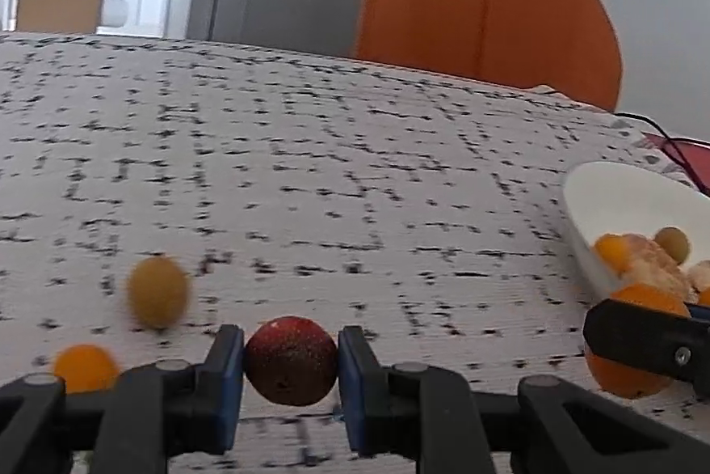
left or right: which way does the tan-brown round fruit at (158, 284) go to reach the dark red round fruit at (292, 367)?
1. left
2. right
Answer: 2.
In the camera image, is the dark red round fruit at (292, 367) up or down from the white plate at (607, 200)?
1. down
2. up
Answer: 1.
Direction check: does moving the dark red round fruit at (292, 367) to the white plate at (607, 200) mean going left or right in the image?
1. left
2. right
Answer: 2.
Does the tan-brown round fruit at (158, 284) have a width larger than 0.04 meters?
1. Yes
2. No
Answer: 2.
